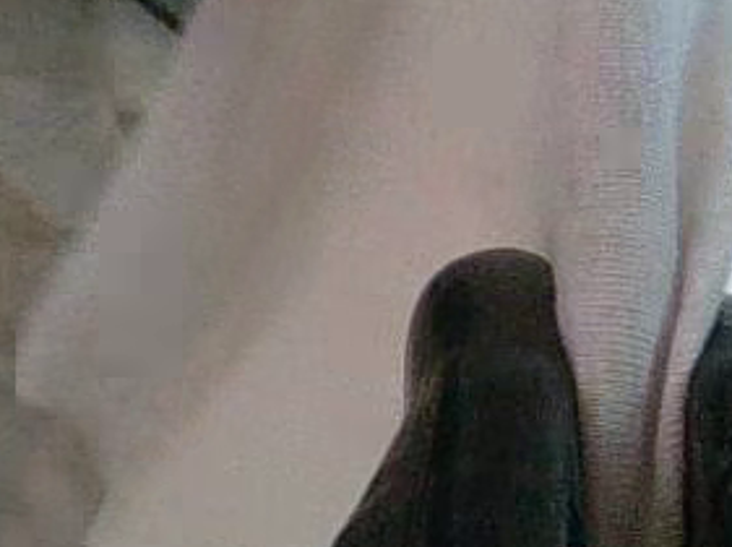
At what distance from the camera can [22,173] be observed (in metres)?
0.93

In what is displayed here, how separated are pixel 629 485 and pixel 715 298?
0.01 metres

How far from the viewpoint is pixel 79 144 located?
3.191ft

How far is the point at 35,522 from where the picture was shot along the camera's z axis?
80.5 centimetres

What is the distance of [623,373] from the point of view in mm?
70

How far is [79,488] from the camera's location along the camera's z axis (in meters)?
0.84

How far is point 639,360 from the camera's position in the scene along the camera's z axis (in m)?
0.07

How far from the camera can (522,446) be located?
6.3cm

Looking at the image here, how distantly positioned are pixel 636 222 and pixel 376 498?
0.03m

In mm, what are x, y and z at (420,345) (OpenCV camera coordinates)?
(4, 5, 75)

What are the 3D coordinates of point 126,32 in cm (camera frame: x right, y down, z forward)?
(-23.0, -23.7, 106.8)

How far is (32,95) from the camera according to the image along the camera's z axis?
0.97 m

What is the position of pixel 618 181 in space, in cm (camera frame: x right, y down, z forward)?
(1.9, -0.7, 7.6)

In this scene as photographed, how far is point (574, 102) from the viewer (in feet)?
0.27
